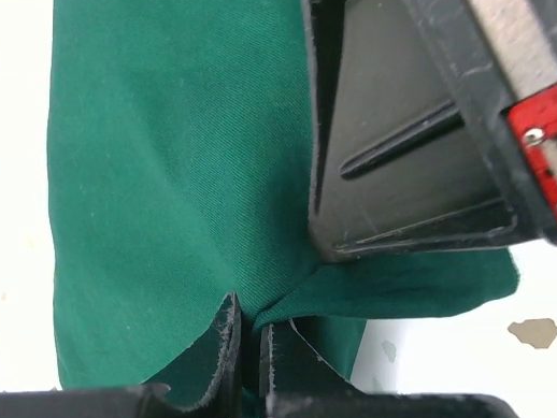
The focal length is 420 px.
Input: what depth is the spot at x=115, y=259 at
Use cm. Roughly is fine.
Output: 20 cm
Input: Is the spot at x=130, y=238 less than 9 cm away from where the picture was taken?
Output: no
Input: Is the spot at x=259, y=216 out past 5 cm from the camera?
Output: yes
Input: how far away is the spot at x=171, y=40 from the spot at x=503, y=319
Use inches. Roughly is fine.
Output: 8 in
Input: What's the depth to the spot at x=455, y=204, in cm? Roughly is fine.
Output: 9 cm
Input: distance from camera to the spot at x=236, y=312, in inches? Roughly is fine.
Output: 5 in
